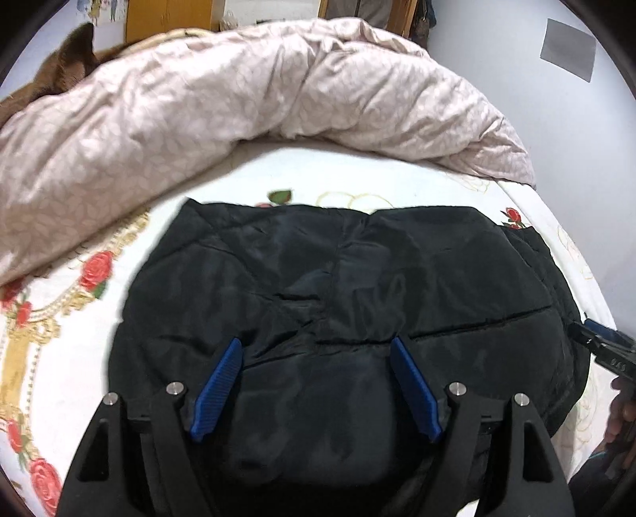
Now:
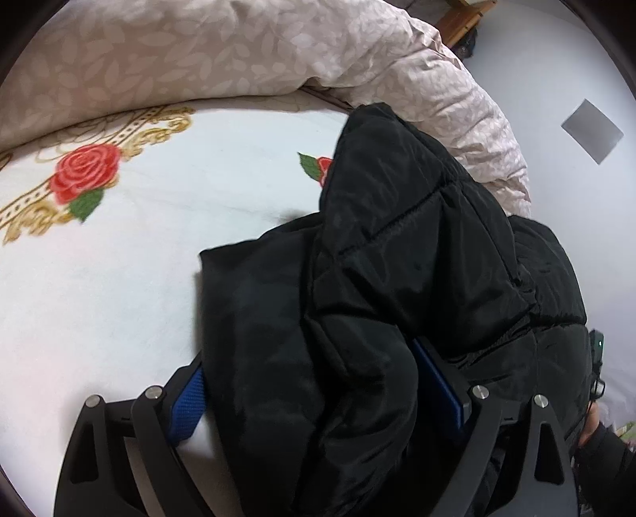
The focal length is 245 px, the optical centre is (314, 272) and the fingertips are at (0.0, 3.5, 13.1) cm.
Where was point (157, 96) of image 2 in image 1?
[125, 209]
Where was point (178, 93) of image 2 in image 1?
[137, 202]
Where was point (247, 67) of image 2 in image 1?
[170, 166]
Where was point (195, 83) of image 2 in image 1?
[143, 193]
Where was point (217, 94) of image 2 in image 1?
[163, 190]
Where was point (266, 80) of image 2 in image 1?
[194, 163]
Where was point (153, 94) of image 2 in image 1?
[122, 209]
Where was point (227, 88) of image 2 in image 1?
[167, 184]
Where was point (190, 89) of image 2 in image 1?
[142, 197]
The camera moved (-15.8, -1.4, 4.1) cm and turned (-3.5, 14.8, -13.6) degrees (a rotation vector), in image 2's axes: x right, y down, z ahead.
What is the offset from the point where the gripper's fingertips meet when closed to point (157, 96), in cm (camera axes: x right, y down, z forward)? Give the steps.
Same point in image 1: (125, 209)
Lens distortion: too large to triangulate
Depth ≈ 14.4 cm
Right of the camera ≈ -14.4 cm
Down from the camera ≈ -16.0 cm
Offset = (right, down, depth) − fingertips = (-14.4, -16.0, 14.4) − (0.0, 3.5, 13.1) = (-14.4, -19.5, 1.3) cm
Between the fingers? no
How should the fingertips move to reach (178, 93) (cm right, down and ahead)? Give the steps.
Same point in image 1: (137, 202)
Lens distortion: too large to triangulate
Depth ≈ 15.6 cm
Right of the camera ≈ -12.7 cm
Down from the camera ≈ -16.8 cm
Offset = (right, down, depth) − fingertips = (-12.7, -16.8, 15.6) − (0.0, 3.5, 13.1) = (-12.7, -20.3, 2.5) cm
Between the fingers? no
